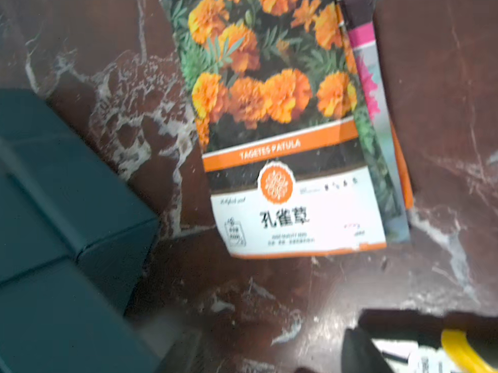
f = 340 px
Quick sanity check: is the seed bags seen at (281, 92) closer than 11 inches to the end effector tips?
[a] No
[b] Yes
b
